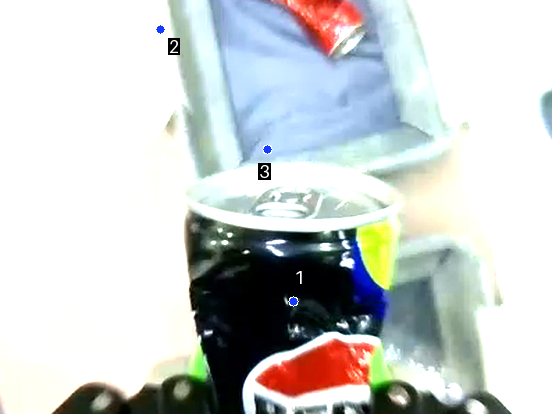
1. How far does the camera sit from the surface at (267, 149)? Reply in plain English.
Roughly 49.2 centimetres from the viewpoint.
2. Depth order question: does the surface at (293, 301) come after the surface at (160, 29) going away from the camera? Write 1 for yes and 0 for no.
0
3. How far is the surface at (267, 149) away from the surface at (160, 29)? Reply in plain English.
Just about 15.5 centimetres.
